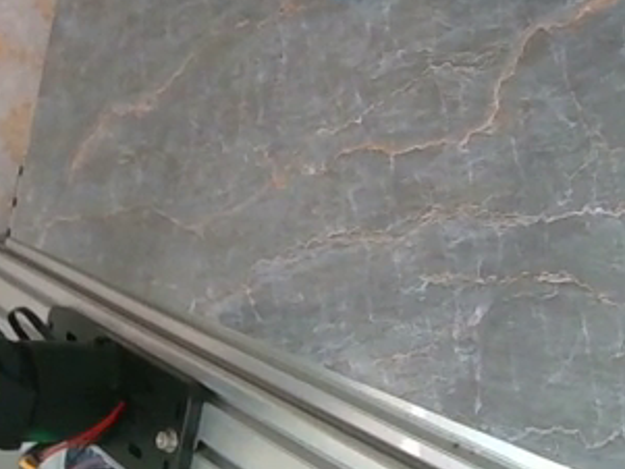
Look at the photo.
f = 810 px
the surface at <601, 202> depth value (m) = 0.303
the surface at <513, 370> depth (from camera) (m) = 0.323
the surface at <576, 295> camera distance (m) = 0.306
